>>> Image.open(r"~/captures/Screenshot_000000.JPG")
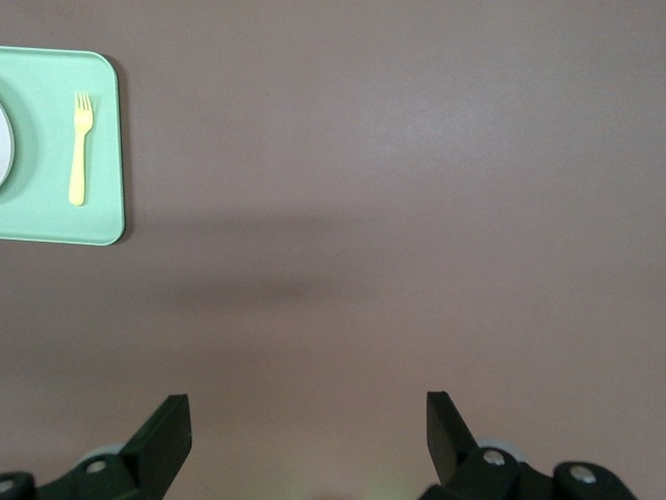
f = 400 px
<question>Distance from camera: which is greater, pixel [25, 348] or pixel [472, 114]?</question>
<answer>Pixel [25, 348].</answer>
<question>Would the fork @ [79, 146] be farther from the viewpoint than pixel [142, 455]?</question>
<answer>Yes.</answer>
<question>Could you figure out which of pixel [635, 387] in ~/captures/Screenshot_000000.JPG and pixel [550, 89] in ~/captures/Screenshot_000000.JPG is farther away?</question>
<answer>Pixel [635, 387] in ~/captures/Screenshot_000000.JPG.</answer>
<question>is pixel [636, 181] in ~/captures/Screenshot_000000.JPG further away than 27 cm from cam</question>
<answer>Yes.</answer>
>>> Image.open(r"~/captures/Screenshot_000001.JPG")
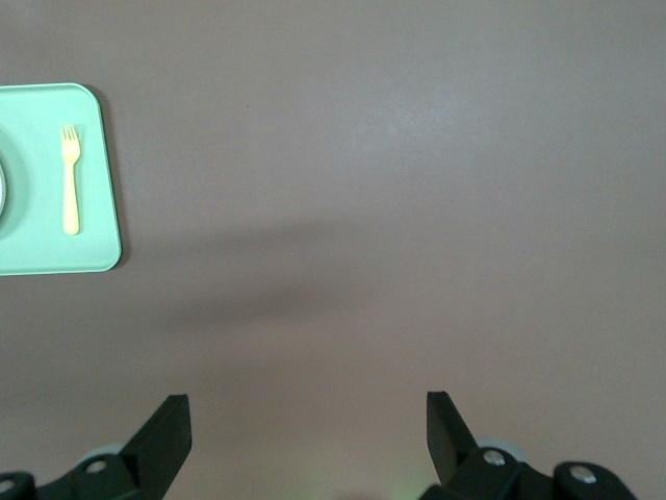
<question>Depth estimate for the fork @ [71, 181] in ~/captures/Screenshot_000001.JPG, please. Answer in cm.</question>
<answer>About 57.8 cm.</answer>
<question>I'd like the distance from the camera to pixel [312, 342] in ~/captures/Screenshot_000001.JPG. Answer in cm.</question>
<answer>About 62.4 cm.</answer>
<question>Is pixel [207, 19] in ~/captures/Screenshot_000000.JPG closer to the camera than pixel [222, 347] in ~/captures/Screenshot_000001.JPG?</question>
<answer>Yes.</answer>
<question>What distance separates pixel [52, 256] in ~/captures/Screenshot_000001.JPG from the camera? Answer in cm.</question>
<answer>About 60.4 cm.</answer>
